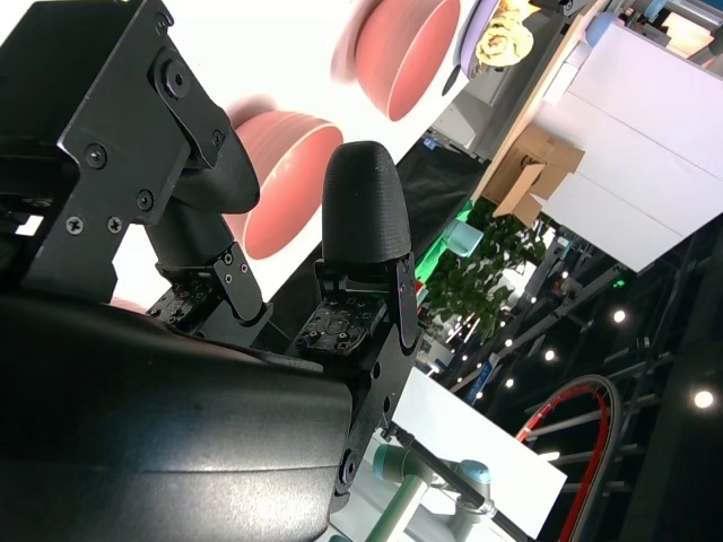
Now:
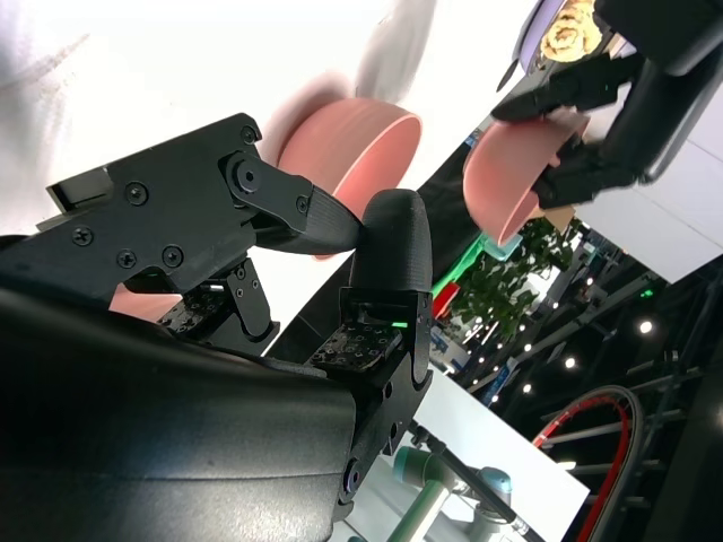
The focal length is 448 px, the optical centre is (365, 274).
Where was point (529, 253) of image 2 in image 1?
[503, 250]
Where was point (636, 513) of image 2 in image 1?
[618, 497]
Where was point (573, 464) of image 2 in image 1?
[556, 455]
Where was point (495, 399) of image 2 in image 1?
[479, 395]
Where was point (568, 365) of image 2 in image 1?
[548, 357]
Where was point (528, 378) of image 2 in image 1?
[510, 373]
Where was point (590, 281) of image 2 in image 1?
[565, 274]
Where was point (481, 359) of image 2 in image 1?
[465, 357]
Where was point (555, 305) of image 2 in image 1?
[533, 299]
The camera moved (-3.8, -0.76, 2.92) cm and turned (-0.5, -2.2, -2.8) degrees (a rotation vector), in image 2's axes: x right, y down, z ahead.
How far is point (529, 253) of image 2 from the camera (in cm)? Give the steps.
Same point in image 1: (503, 250)
Lens distortion: small
With the camera's turn undone = (503, 250) rotated by (0.5, 2.2, 2.8) degrees = (523, 253)
Shift in x = 523 − 529 = -6 px, too small to triangulate
Estimated depth ≈ 367.6 cm
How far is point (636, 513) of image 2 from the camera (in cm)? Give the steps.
Same point in image 1: (618, 497)
Lens distortion: small
With the camera's turn undone = (618, 497) rotated by (0.5, 2.2, 2.8) degrees = (629, 510)
Shift in x = 629 − 636 = -7 px, too small to triangulate
Estimated depth ≈ 293.9 cm
